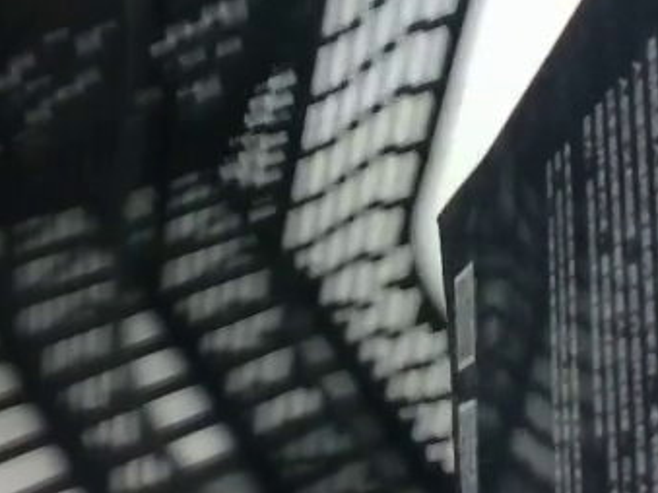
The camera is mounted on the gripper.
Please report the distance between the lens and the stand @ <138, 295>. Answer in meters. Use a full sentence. In camera coordinates, the stand @ <138, 295> has a depth of 0.623 meters.
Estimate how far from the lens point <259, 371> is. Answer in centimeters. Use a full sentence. Relative to the camera, point <259, 371> sits at a depth of 61.8 centimeters.
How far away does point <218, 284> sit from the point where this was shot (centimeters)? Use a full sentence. The z-distance from the camera to point <218, 284> is 64.2 centimeters.
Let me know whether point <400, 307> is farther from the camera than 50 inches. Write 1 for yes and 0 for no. 0
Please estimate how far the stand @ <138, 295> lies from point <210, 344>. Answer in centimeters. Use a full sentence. The straight-line distance between the stand @ <138, 295> and point <210, 344> is 4.6 centimeters.
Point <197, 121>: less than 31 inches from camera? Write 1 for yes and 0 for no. 1
